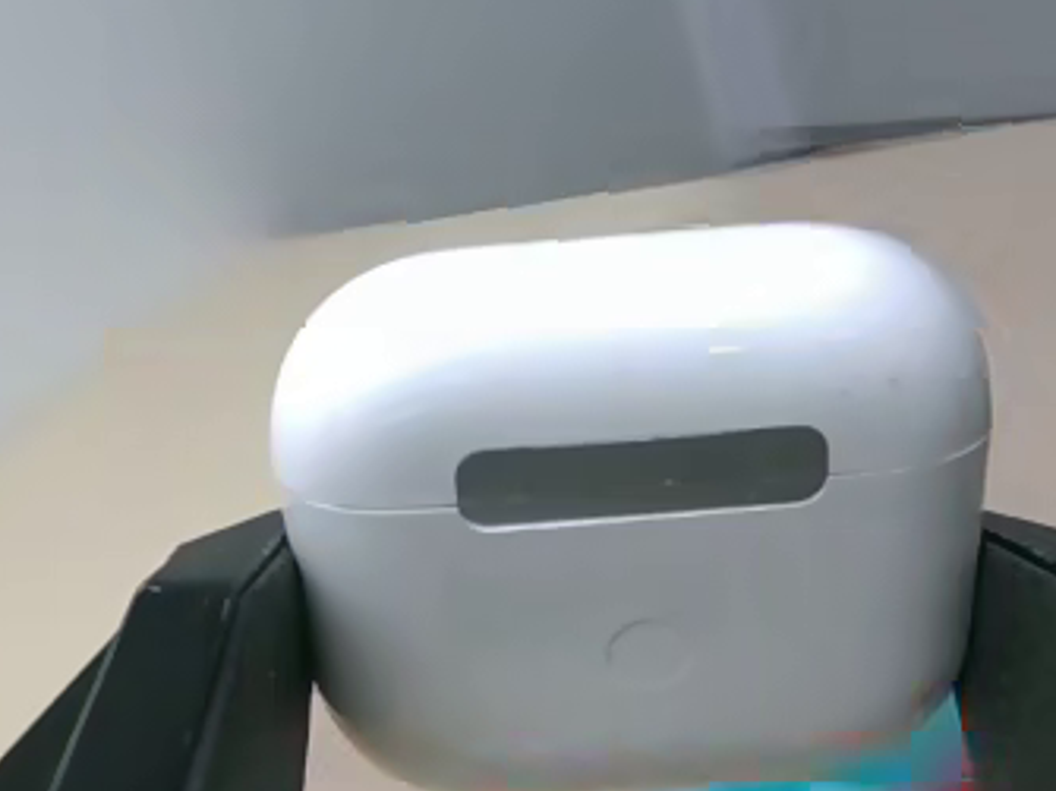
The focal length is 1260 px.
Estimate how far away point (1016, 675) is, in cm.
8.5
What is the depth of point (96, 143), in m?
0.825
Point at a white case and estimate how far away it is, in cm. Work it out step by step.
Position in the image: (638, 496)
Edges: (287, 534), (982, 487)
Size in pixels = √((982 - 287)² + (534 - 487)²) = 697 px
Real size ≈ 4.8 cm
Depth = focal length · real size / size in pixels = 1260 · 4.8 / 697 = 8.7 cm
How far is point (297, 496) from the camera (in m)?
0.086
